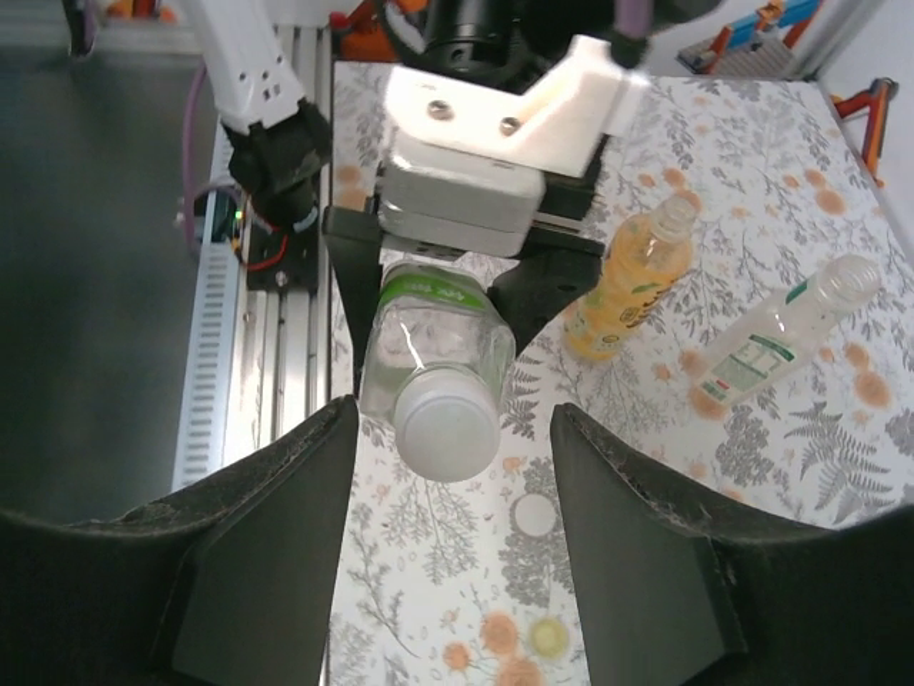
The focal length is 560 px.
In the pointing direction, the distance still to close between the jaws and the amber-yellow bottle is 0.239 m.
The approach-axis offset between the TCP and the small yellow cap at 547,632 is 0.033 m.
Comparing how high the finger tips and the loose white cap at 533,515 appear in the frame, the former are higher.
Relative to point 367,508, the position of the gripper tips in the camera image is higher.
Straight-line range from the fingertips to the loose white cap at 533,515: 0.385 m.
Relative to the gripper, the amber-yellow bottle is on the right.
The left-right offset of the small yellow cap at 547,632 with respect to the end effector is 0.074 m right.
